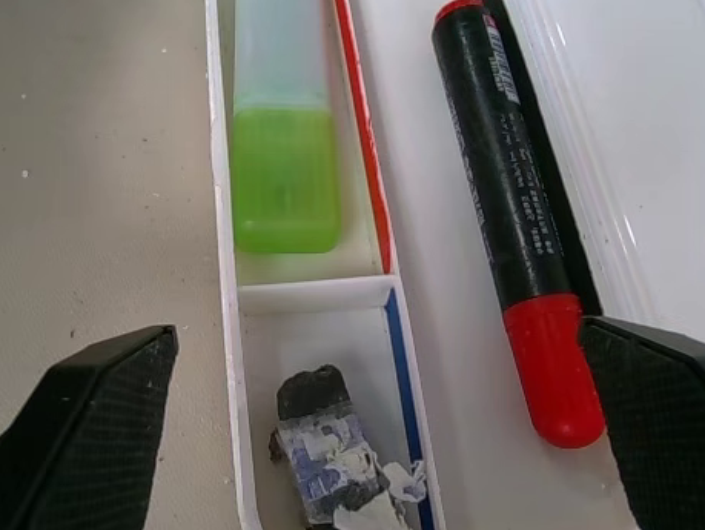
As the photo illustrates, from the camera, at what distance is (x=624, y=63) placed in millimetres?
150

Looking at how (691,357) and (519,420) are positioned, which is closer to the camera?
(691,357)

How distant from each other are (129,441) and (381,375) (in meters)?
0.076

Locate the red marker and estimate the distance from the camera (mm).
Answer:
(510, 214), 149 mm

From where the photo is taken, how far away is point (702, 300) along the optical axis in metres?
0.131

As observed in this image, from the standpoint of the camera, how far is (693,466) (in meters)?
0.073

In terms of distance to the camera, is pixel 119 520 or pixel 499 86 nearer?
pixel 119 520

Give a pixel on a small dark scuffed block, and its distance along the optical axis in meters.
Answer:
[329, 466], 0.122 meters

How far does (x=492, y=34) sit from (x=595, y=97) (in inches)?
1.31

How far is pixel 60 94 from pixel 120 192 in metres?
0.037

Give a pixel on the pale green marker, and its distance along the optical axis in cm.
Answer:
(280, 89), 15.9 cm

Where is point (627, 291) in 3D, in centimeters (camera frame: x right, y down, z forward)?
(6.4, 0.6, 14.3)

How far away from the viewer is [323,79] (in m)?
0.165

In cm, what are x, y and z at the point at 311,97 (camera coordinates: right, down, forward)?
(-1.1, -4.3, 15.9)

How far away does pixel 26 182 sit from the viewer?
6.28 inches

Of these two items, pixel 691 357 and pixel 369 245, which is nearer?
pixel 691 357

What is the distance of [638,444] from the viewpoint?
85 millimetres

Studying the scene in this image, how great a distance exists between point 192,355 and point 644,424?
0.328 feet

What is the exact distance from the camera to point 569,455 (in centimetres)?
13.8

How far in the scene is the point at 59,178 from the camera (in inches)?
6.35
